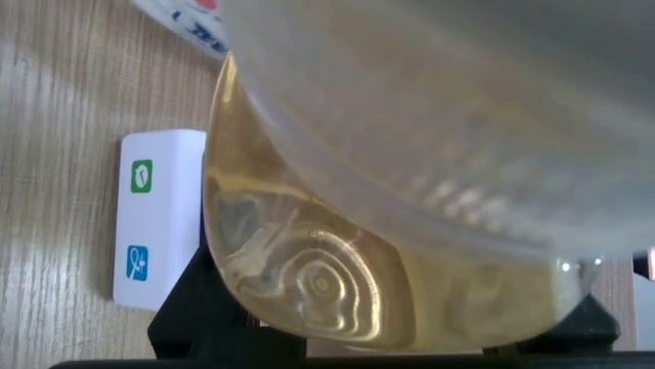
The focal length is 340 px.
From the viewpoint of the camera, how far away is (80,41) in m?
0.175

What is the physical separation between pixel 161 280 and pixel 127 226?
1.45 inches

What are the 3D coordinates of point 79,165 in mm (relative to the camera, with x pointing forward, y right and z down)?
(173, -128, -11)

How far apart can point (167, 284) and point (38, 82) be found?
0.377 ft

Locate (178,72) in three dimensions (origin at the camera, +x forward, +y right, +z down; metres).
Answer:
(0.226, -0.100, -0.077)

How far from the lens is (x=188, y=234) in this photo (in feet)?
0.546

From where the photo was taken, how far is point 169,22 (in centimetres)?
18.2

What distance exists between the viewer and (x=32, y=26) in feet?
0.519

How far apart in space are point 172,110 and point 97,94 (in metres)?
0.045

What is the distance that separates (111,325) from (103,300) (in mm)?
15

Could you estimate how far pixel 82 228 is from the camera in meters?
0.174

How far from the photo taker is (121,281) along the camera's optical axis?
17.5 centimetres

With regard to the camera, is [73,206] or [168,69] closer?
[73,206]

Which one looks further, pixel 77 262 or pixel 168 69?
pixel 168 69

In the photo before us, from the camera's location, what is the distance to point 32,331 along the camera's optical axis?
0.155 m

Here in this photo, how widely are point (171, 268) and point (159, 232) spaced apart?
1.9 centimetres

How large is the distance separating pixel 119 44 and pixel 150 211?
0.334 feet

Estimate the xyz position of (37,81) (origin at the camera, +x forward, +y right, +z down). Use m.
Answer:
(0.159, -0.138, -0.050)

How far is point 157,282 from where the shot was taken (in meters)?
0.165

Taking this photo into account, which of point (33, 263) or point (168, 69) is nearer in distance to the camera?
point (33, 263)

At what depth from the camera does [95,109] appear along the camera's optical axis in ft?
0.593
